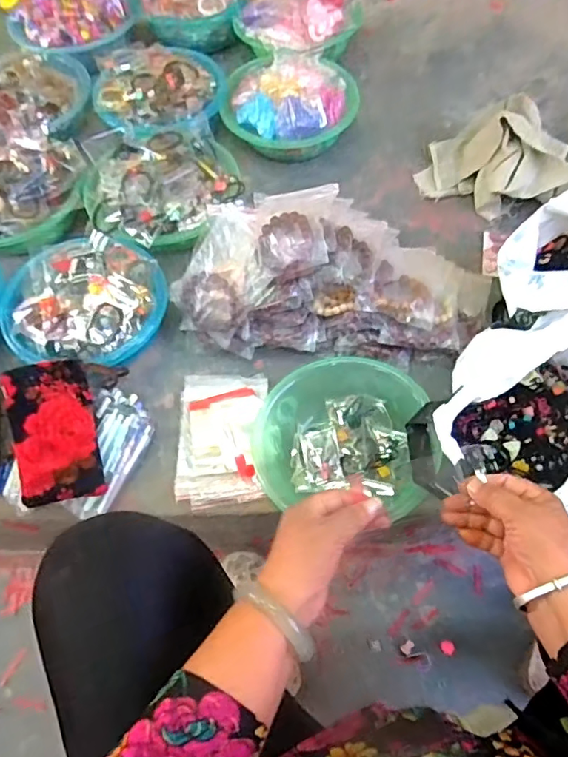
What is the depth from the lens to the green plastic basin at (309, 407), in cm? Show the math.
Opposite edges: (264, 402), (429, 402)
Real size across the view ≈ 22.0 cm
Size in pixels = 429 - 264 = 165 px
Focal length ≈ 540 px
Distance from the camera = focal length × real size / size in pixels = 540 × 22.0 / 165 = 72.0 cm
